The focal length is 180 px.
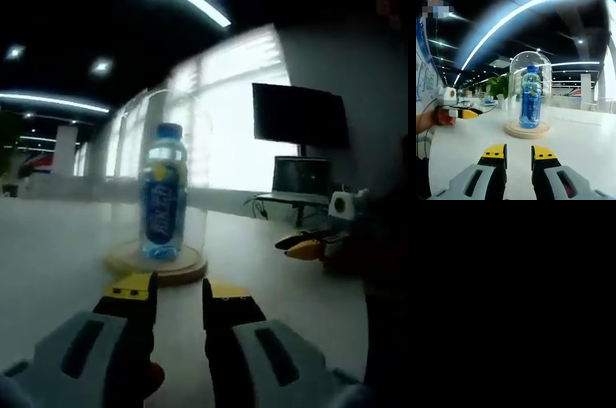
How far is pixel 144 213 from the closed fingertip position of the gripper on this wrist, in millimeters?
158

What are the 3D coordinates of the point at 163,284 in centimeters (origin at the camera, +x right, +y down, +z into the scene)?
(-5.1, 10.5, 21.4)

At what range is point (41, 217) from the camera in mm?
431

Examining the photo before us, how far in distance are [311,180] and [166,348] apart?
3.614ft

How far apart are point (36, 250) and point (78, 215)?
16.62 inches

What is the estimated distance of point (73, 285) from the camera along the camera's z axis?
0.162m

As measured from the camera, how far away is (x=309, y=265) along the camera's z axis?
0.308 m

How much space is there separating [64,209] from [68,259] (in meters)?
0.582

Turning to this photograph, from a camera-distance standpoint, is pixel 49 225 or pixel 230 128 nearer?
pixel 49 225

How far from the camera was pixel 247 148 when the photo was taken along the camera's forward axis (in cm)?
146.1

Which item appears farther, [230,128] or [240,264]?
[230,128]

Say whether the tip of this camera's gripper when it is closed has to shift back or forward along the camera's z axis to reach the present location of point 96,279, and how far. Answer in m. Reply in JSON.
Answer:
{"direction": "forward", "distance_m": 0.067}

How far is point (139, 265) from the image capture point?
23.1 centimetres

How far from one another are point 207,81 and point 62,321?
7.360 ft

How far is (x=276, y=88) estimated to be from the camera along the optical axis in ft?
2.852

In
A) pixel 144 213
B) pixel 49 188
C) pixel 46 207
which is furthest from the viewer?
pixel 49 188

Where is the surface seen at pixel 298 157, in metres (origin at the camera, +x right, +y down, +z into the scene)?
(0.589, -0.279, 0.983)

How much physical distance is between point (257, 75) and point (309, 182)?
114.4cm

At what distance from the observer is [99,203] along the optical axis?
0.993 metres

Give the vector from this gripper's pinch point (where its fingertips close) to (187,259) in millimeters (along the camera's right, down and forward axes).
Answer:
(-11, 44, 158)

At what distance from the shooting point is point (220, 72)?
1.606 meters

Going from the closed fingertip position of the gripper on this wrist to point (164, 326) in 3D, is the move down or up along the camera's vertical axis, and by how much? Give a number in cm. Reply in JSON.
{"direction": "down", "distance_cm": 6.9}

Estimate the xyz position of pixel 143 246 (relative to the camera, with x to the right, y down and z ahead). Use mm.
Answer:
(-98, 71, 276)

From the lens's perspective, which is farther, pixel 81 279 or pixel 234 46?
pixel 234 46

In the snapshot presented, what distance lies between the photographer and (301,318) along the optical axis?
0.149 metres

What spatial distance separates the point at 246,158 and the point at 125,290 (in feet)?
4.965

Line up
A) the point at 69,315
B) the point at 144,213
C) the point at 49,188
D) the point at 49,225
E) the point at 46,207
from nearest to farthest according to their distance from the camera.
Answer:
the point at 69,315
the point at 144,213
the point at 49,225
the point at 46,207
the point at 49,188
